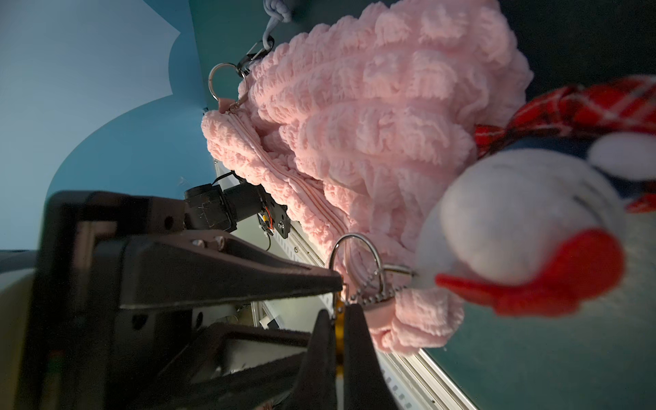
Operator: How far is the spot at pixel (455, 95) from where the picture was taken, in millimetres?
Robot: 95 millimetres
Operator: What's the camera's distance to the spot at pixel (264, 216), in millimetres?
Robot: 473 millimetres
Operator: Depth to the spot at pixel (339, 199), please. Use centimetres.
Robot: 15.3 centimetres
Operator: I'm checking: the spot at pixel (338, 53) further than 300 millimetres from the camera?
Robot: no
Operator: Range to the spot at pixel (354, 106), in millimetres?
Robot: 125 millimetres
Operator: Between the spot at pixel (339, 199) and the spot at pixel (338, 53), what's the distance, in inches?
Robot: 3.2 inches
